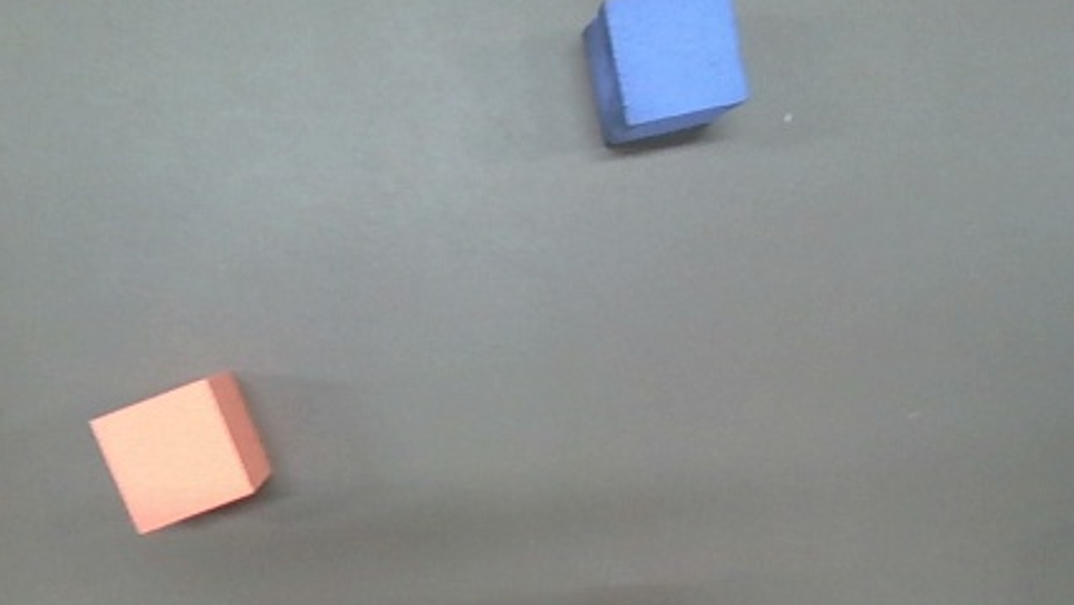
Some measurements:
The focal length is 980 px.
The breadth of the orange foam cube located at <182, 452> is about 76 millimeters.
